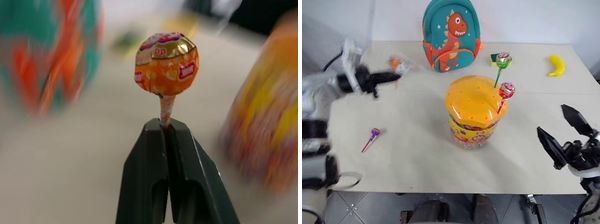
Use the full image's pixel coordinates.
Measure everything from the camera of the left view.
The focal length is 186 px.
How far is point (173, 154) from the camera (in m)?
0.069
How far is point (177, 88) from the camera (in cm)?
7.9
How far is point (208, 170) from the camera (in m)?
0.062
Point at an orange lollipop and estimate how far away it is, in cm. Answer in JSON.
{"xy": [166, 63], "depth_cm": 7.6}
